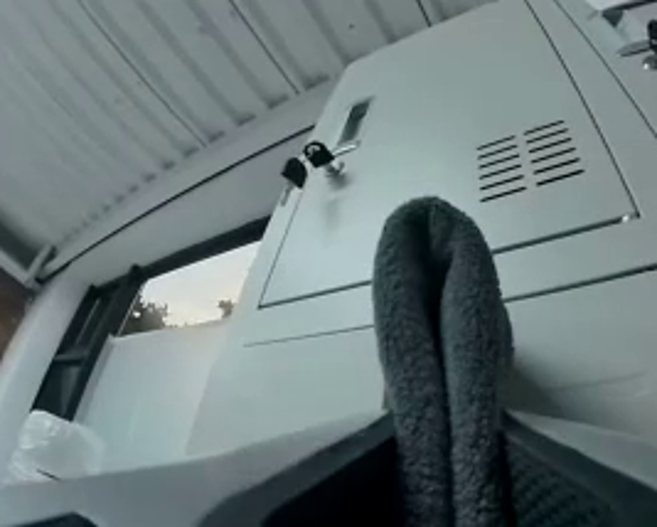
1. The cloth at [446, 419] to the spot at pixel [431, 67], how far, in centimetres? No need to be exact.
approx. 40 cm
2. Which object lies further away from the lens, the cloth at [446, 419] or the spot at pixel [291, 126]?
the spot at pixel [291, 126]
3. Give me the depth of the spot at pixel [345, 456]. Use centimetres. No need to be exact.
approx. 8 cm
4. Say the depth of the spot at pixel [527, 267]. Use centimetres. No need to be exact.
approx. 17 cm
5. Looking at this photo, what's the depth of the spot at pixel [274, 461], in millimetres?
approx. 80 mm
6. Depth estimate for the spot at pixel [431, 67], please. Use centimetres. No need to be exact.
approx. 38 cm
